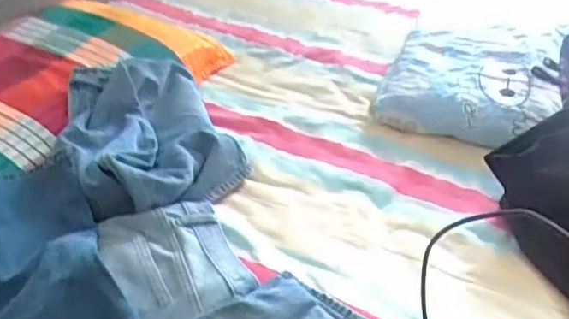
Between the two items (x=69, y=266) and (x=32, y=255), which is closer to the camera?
(x=69, y=266)

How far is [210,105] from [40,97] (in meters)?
0.288

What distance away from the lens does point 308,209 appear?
822 mm

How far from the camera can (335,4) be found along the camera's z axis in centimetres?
152.4

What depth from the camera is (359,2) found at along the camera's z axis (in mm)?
1497

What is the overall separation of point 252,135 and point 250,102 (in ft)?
0.349

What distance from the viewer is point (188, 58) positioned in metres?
1.132

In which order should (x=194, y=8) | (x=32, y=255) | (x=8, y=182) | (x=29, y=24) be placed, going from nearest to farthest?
(x=32, y=255) < (x=8, y=182) < (x=29, y=24) < (x=194, y=8)

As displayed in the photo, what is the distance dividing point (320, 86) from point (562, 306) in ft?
1.974

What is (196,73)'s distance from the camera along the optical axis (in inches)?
44.29

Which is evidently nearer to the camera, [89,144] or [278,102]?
[89,144]

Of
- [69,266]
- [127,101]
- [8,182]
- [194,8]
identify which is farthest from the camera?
[194,8]

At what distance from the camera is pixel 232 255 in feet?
2.395

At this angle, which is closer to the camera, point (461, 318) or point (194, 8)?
point (461, 318)

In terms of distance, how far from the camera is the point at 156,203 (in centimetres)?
77.5

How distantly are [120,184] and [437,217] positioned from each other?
43.9 centimetres

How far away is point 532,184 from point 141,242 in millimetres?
528

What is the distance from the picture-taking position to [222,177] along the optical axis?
85.1 centimetres

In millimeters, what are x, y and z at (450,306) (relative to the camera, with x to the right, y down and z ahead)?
(194, 172, 668)

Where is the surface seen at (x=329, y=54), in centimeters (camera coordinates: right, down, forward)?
(9.8, -22.6, 123.4)

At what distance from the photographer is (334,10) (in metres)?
1.545

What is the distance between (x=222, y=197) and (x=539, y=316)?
0.448 m

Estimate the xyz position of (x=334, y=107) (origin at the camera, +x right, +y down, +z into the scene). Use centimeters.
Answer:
(9.3, -9.6, 105.7)
